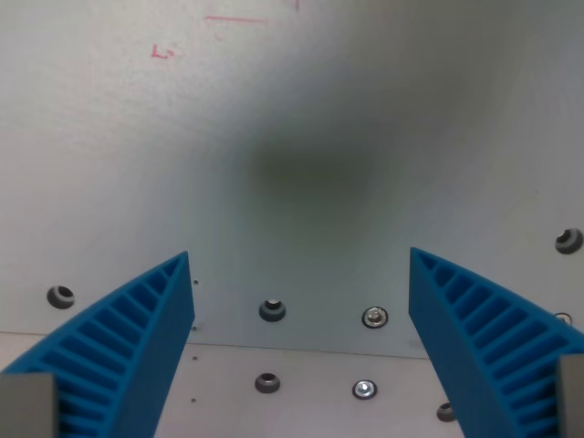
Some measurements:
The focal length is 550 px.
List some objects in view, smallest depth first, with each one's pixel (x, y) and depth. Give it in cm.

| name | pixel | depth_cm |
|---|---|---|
| metal screw | [373, 317] | 38.2 |
| metal screw | [365, 389] | 40.2 |

